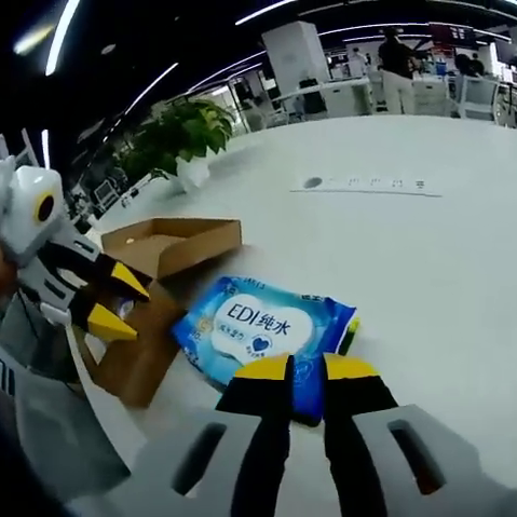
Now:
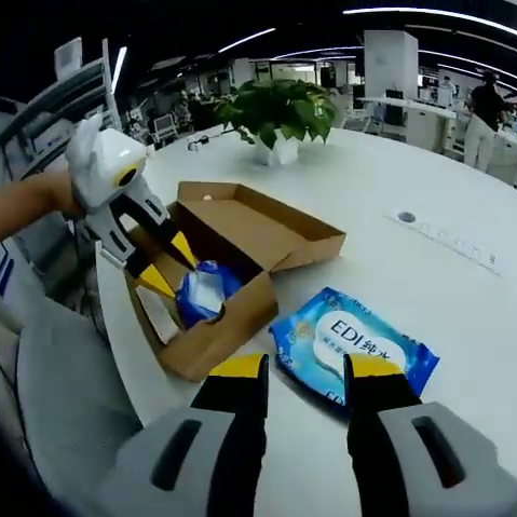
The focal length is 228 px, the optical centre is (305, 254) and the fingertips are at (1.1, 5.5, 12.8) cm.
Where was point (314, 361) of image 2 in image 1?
[215, 352]
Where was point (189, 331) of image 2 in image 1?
[108, 356]
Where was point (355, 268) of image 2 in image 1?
[262, 250]
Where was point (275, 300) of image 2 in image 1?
[182, 306]
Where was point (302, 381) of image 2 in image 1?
[210, 376]
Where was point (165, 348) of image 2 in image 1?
[96, 373]
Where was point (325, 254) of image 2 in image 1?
[222, 247]
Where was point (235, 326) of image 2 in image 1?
[152, 339]
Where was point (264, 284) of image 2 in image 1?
[159, 292]
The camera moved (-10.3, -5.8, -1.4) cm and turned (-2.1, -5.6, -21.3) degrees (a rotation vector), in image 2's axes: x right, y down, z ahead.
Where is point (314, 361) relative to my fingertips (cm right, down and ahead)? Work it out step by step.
Match in image 1: (215, 352)
Lens distortion: too large to triangulate
Depth by eye ≈ 21.9 cm
Right of the camera ≈ 1.0 cm
Down from the camera ≈ 11.1 cm
From the fingertips = (right, down, depth) - fingertips = (1.0, 11.1, 21.9) - (1.1, 5.5, 12.8) = (-0.1, 5.6, 9.1) cm
Between the fingers? no
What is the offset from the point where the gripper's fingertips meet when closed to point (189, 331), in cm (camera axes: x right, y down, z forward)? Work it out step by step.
Match in image 1: (108, 356)
Lens distortion: too large to triangulate
Depth by eye ≈ 19.0 cm
Right of the camera ≈ -11.2 cm
Down from the camera ≈ 7.4 cm
From the fingertips = (right, down, depth) - fingertips = (-11.2, 7.4, 19.0) - (1.1, 5.5, 12.8) = (-12.3, 1.9, 6.2) cm
Between the fingers? no
